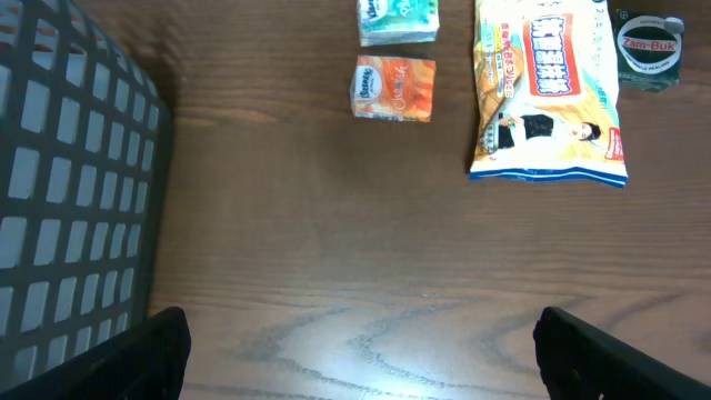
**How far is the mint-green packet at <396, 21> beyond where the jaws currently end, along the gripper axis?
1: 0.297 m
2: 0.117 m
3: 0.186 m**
1

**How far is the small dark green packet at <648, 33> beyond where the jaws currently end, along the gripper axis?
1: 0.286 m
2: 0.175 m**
1

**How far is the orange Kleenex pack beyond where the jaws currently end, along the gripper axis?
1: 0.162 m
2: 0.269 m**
2

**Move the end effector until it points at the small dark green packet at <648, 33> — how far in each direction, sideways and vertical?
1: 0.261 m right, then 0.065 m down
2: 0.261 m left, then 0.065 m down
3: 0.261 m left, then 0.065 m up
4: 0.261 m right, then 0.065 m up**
4

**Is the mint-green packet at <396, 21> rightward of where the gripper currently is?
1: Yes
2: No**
1

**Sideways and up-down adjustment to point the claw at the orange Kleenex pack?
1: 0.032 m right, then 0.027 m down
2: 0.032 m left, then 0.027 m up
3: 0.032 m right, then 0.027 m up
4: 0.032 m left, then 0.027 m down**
3

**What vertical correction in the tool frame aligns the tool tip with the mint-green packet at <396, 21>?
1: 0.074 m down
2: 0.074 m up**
2

